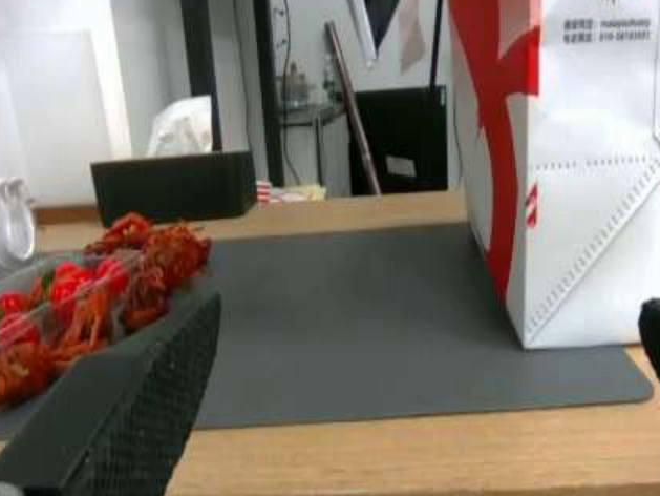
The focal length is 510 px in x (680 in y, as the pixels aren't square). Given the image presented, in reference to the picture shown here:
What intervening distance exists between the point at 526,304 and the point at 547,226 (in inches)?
1.64

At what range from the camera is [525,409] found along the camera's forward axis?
276mm

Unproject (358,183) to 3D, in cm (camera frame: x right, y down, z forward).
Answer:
(17.0, -27.8, 294.7)

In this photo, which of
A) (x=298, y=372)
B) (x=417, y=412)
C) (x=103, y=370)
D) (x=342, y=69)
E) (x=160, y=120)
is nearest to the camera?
(x=103, y=370)

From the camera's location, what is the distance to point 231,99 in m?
1.223

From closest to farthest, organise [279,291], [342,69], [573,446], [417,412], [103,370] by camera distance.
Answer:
[103,370] → [573,446] → [417,412] → [279,291] → [342,69]

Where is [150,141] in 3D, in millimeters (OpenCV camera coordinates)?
(-303, -136, 914)

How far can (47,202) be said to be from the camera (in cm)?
95.1

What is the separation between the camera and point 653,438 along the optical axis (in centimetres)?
23.8

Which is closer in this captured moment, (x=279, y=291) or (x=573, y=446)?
(x=573, y=446)

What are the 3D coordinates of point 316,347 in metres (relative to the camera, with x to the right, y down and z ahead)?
(-0.009, 0.056, 0.383)

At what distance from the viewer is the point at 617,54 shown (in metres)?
0.304

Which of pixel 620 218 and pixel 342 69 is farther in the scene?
pixel 342 69

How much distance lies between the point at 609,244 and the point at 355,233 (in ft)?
1.259

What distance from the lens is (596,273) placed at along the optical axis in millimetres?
323

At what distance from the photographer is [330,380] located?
33.5cm

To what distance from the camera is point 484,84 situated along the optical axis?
39.3cm

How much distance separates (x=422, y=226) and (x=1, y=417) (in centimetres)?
47.4

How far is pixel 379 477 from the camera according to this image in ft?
0.799

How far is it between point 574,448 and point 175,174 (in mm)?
711

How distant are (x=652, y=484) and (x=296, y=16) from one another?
9.406ft

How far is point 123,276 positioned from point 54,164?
0.521 m

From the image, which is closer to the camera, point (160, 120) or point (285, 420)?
point (285, 420)
